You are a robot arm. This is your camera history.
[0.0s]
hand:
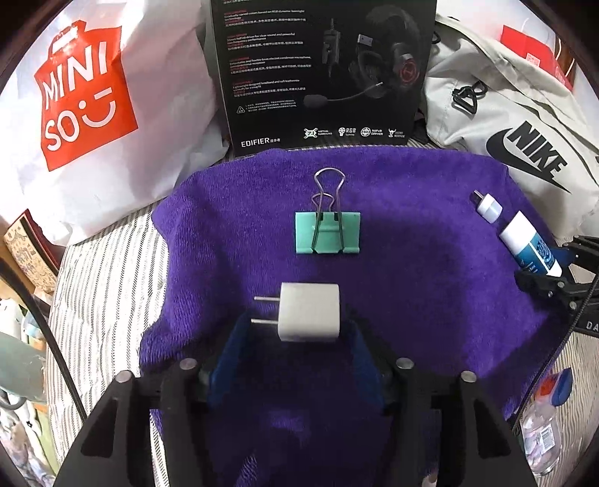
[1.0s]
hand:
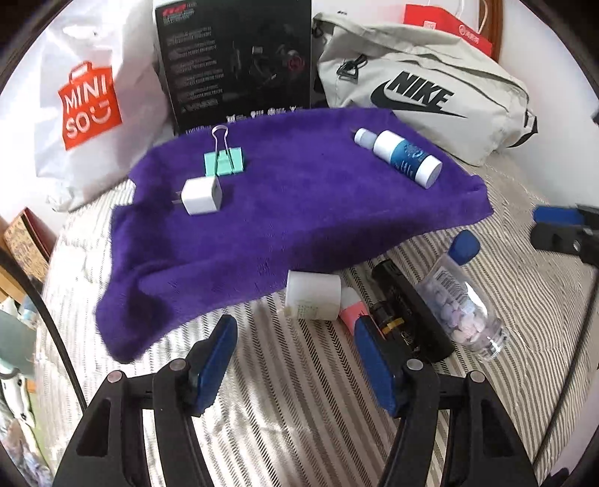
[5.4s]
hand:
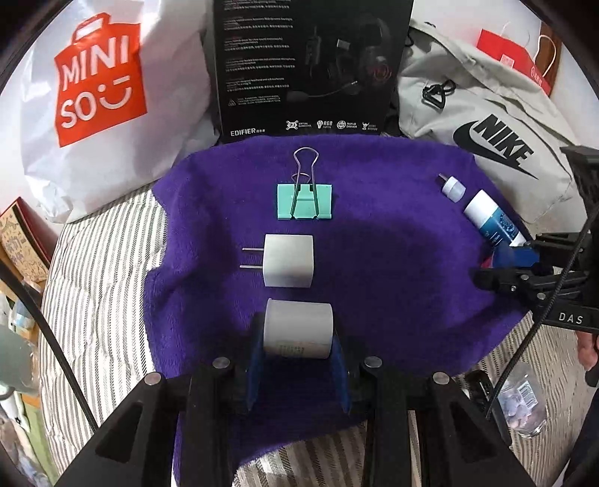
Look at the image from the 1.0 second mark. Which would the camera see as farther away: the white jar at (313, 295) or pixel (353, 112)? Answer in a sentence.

Given the white jar at (313, 295) and pixel (353, 112), the farther one from the lens is pixel (353, 112).

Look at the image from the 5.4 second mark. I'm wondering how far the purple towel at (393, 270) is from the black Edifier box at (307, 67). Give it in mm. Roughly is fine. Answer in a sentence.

The black Edifier box at (307, 67) and the purple towel at (393, 270) are 212 millimeters apart.

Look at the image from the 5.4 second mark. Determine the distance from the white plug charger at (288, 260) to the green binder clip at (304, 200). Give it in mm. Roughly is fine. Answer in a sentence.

Measured in 3D, the distance from the white plug charger at (288, 260) to the green binder clip at (304, 200) is 61 millimeters.

